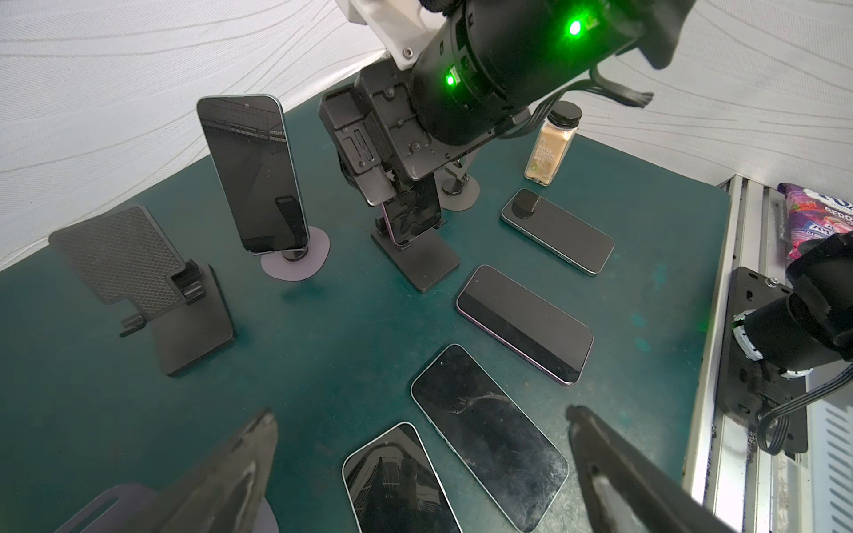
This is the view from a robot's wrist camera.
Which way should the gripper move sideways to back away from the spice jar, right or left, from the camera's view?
left

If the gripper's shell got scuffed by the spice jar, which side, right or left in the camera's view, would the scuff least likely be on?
left

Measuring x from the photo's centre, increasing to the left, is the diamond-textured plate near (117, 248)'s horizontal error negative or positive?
positive

